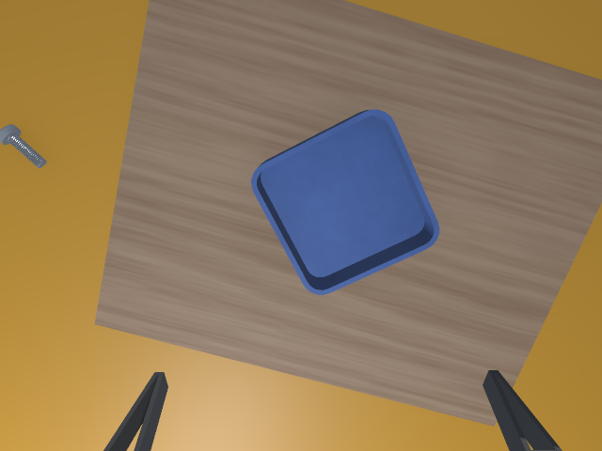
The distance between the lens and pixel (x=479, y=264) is 33 cm.
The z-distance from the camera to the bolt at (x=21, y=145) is 30 cm.
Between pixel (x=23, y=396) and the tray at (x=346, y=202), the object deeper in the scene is pixel (x=23, y=396).
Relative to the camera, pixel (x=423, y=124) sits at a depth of 30 cm.
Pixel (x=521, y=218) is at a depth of 32 cm.
